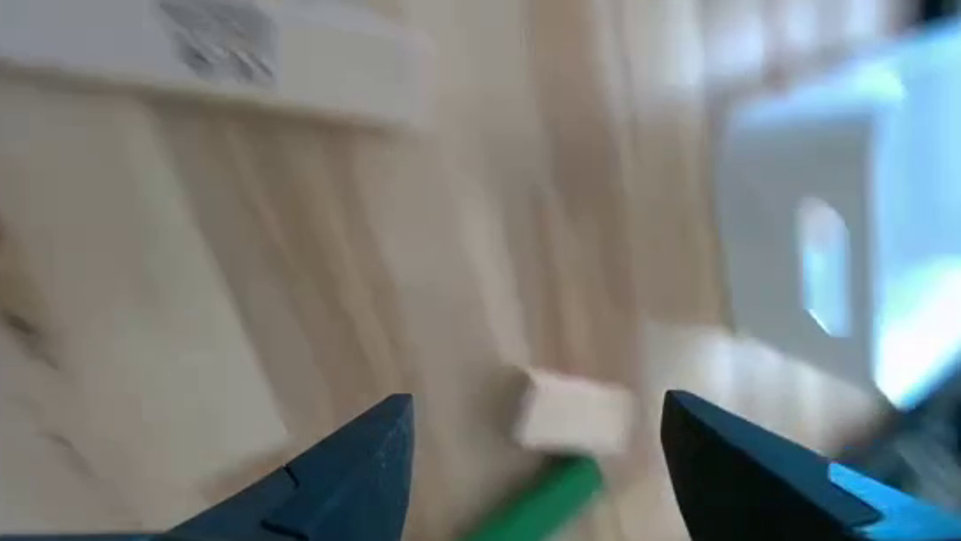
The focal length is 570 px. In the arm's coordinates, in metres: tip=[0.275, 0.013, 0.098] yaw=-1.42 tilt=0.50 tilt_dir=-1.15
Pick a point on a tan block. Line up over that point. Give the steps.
Tan block: at (571, 408)
Going straight down, the gripper lands at: (372, 305)
Offset right in the image ≈ 0.086 m
Offset up in the image ≈ -0.053 m
Image right, in the arm's axes = (cos(yaw), sin(yaw)) = (cos(-1.42), sin(-1.42)) = (0.150, -0.989)
Image up, in the arm's axes = (-sin(yaw), cos(yaw)) = (0.989, 0.150)
Move = offset right × image right + offset up × image up = 0.086 × (0.150, -0.989) + (-0.053) × (0.989, 0.150) = (-0.040, -0.093) m
New position = tip + move = (0.275, 0.013) + (-0.040, -0.093) = (0.235, -0.080) m
Length of the move = √((-0.040)² + (-0.093)²) = 0.101 m
Lined up before the move (within 0.02 m)? 0.101 ≥ 0.02, so no
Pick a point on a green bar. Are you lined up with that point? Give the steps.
Green bar: at (527, 515)
Going straight down, the gripper lands at: (372, 305)
Offset right in the image ≈ 0.066 m
Offset up in the image ≈ -0.101 m
Image right, in the arm's axes = (cos(yaw), sin(yaw)) = (cos(-1.42), sin(-1.42)) = (0.150, -0.989)
Image up, in the arm's axes = (-sin(yaw), cos(yaw)) = (0.989, 0.150)
Move = offset right × image right + offset up × image up = 0.066 × (0.150, -0.989) + (-0.101) × (0.989, 0.150) = (-0.090, -0.080) m
New position = tip + move = (0.275, 0.013) + (-0.090, -0.080) = (0.185, -0.067) m
Length of the move = √((-0.090)² + (-0.080)²) = 0.120 m
Lined up (within 0.02 m)? 0.120 ≥ 0.02, so no
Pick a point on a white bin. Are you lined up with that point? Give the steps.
White bin: at (902, 230)
Going straight down, the gripper lands at: (372, 305)
Offset right in the image ≈ 0.355 m
Offset up in the image ≈ 0.016 m
Image right, in the arm's axes = (cos(yaw), sin(yaw)) = (cos(-1.42), sin(-1.42)) = (0.150, -0.989)
Image up, in the arm's axes = (-sin(yaw), cos(yaw)) = (0.989, 0.150)
Move = offset right × image right + offset up × image up = 0.355 × (0.150, -0.989) + 0.016 × (0.989, 0.150) = (0.069, -0.349) m
New position = tip + move = (0.275, 0.013) + (0.069, -0.349) = (0.344, -0.336) m
Length of the move = √(0.069² + (-0.349)²) = 0.356 m
Lined up (within 0.02 m)? 0.356 ≥ 0.02, so no
